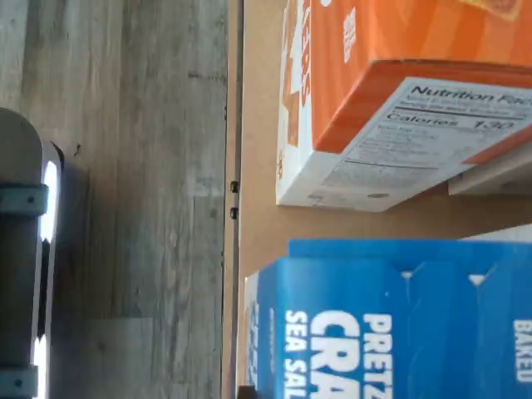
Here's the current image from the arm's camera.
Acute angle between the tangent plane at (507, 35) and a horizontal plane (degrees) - 2°
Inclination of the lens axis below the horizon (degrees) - 78°
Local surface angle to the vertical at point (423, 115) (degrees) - 0°
